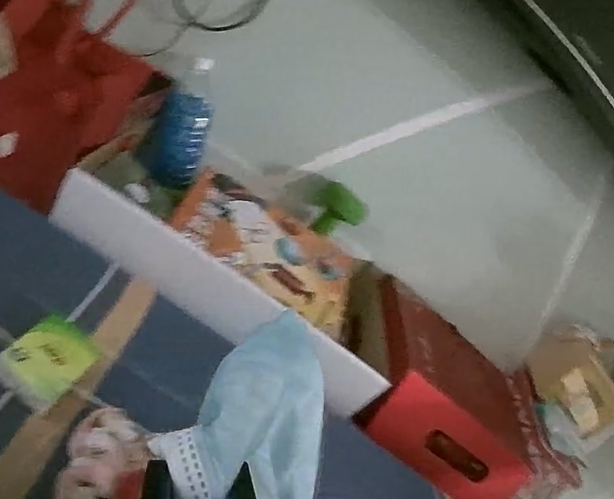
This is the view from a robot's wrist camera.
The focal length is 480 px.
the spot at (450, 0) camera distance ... 25 inches
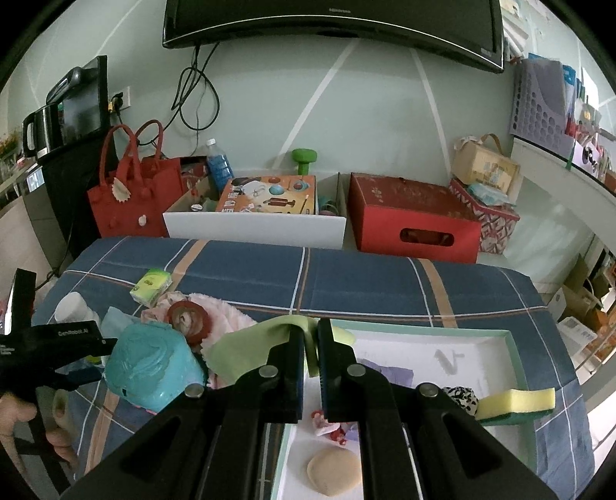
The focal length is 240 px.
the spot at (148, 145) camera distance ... 24 inches
